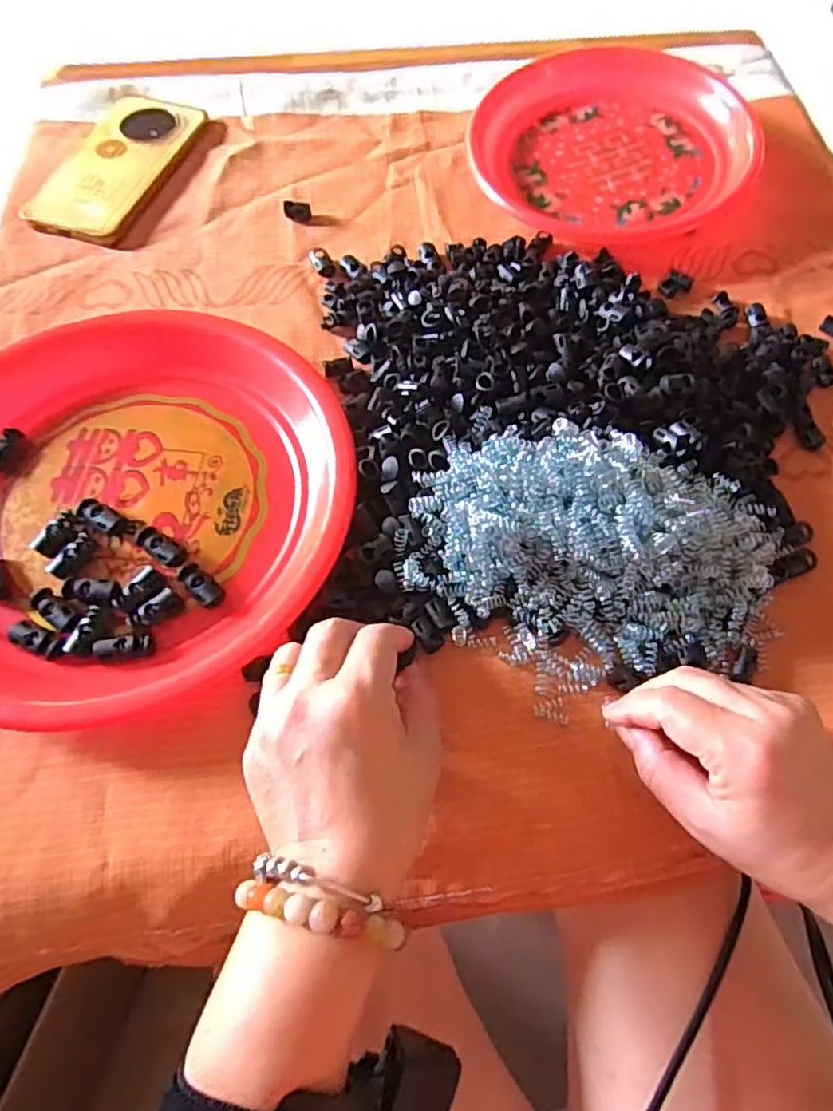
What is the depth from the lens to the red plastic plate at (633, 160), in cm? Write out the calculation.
Edges: (467, 142), (764, 142)
Real size across the line of sight ≈ 23.7 cm
Apparent size = 764 - 467 = 297 px
Focal length ≈ 620 px
Distance = focal length × real size / apparent size = 620 × 23.7 / 297 = 49.5 cm
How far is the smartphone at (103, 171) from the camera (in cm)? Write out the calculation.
Edges: (172, 104), (58, 236)
Real size across the line of sight ≈ 13.7 cm
Apparent size = √((172 - 58)² + (236 - 104)²) = 174 px
Distance = focal length × real size / apparent size = 620 × 13.7 / 174 = 48.8 cm
